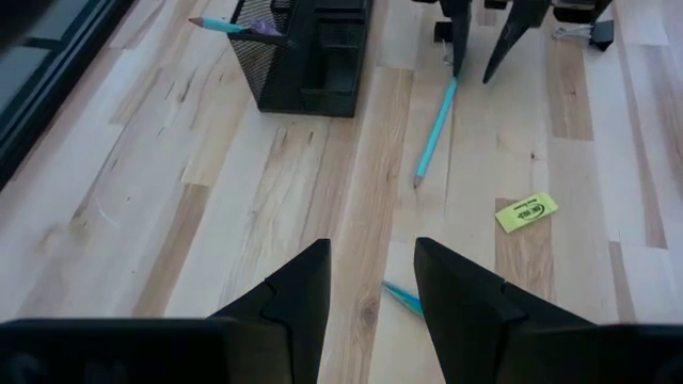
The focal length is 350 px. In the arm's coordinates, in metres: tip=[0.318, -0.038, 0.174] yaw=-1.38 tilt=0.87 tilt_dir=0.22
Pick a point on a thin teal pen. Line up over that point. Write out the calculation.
Thin teal pen: pixel (428, 154)
Spot straight below the gripper: (367, 337)
Gap right in the image ≈ 0.065 m
Gap up in the image ≈ 0.163 m
Image right, in the arm's axes = (cos(yaw), sin(yaw)) = (cos(-1.38), sin(-1.38)) = (0.190, -0.982)
Image up, in the arm's axes = (-sin(yaw), cos(yaw)) = (0.982, 0.190)
Move = gap right * image right + gap up * image up = 0.065 * (0.190, -0.982) + 0.163 * (0.982, 0.190) = (0.172, -0.033) m
Goal = tip + move = (0.318, -0.038) + (0.172, -0.033) = (0.490, -0.071) m
Distance to move = sqrt(0.172^2 + (-0.033)^2) = 0.175 m
Lined up to begin with (within 0.02 m)? 0.175 >= 0.02, so no
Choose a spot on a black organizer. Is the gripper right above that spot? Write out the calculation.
Black organizer: pixel (302, 65)
Spot straight below the gripper: (367, 337)
Gap right in the image ≈ -0.054 m
Gap up in the image ≈ 0.237 m
Image right, in the arm's axes = (cos(yaw), sin(yaw)) = (cos(-1.38), sin(-1.38)) = (0.190, -0.982)
Image up, in the arm's axes = (-sin(yaw), cos(yaw)) = (0.982, 0.190)
Move = gap right * image right + gap up * image up = -0.054 * (0.190, -0.982) + 0.237 * (0.982, 0.190) = (0.222, 0.098) m
Goal = tip + move = (0.318, -0.038) + (0.222, 0.098) = (0.540, 0.060) m
Distance to move = sqrt(0.222^2 + 0.098^2) = 0.243 m
Lined up (within 0.02 m)? 0.243 >= 0.02, so no
